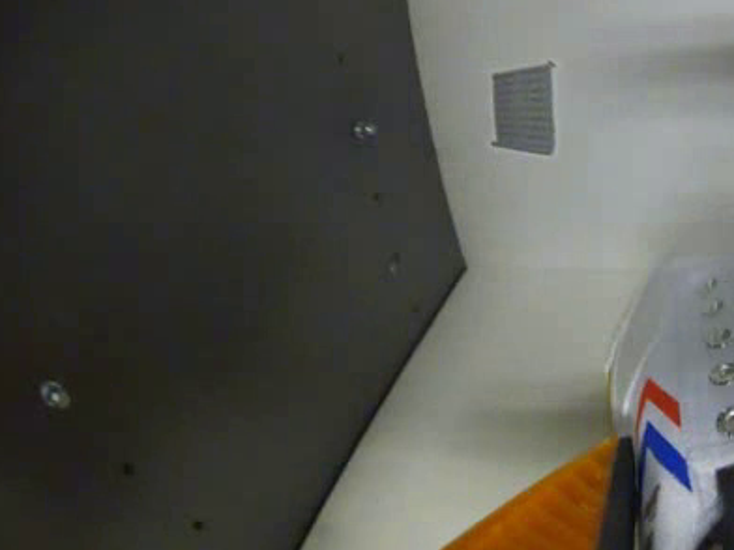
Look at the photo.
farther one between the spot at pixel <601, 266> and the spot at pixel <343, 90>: the spot at pixel <601, 266>
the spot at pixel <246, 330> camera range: 17.9 centimetres
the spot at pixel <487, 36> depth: 23.4 centimetres
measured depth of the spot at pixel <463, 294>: 29.7 centimetres
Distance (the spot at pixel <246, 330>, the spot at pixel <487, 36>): 16.6 centimetres
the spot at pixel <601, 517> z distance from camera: 11.1 centimetres
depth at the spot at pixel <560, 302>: 27.5 centimetres
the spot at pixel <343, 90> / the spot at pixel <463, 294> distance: 13.8 centimetres
